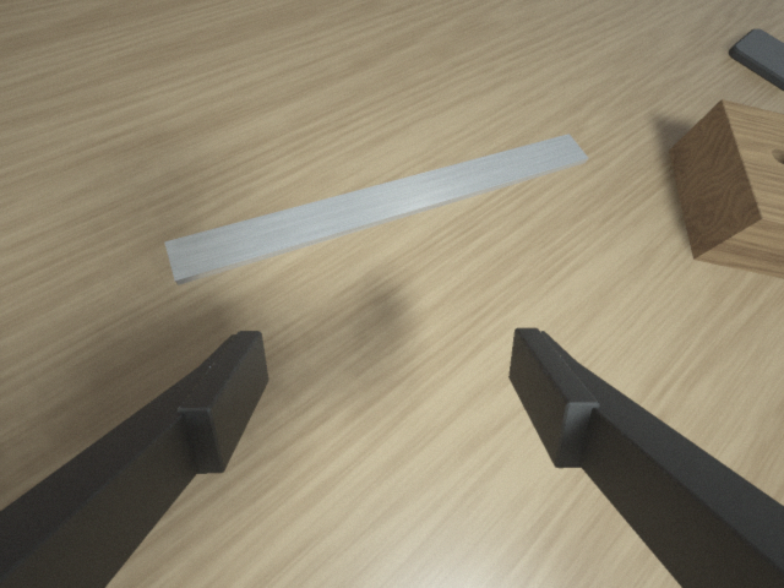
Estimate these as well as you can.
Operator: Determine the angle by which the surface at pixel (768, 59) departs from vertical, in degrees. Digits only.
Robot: 90
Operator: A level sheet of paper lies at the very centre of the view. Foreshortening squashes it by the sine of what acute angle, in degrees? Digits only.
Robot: 64
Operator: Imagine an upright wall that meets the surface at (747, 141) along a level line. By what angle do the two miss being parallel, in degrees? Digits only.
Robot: 90
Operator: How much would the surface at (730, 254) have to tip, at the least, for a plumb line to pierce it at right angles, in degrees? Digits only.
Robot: 90
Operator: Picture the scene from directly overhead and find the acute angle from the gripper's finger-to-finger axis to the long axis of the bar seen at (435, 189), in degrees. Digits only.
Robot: 24
